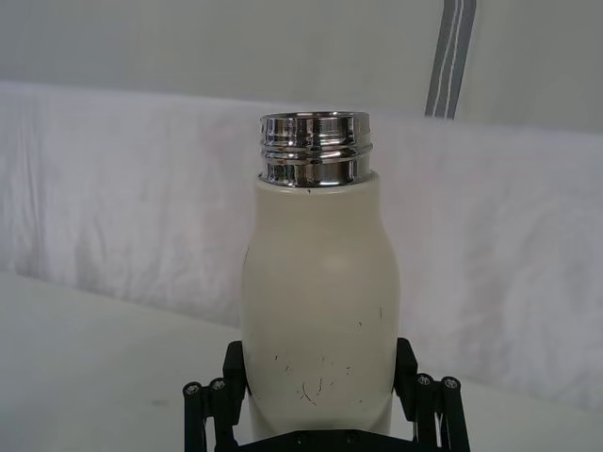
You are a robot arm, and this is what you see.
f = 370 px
Q1. Which object lies further away from the lens, the thermos @ (320, 282) or the surface at (486, 256)?
A1. The surface at (486, 256)

Q2. Checking: how far is the surface at (509, 299) from my camera right now (millimeters)?
A2. About 481 mm

Q3. Distance between the surface at (203, 220) and the thermos @ (320, 282) please
(Unit: millimeters)
A3. About 469 mm

Q4. Is it the surface at (35, 106) or the surface at (526, 221) that's closer to the camera?
A4. The surface at (526, 221)

Q5. What's the depth to the surface at (73, 200) (millimeters)?
A5. About 626 mm

Q6. Under 60 mm from the camera, the surface at (270, 234)? Answer yes or no.
A6. No

Q7. Could you check if the surface at (203, 220) is closer to the camera than 800 mm? Answer yes or no.
A7. Yes

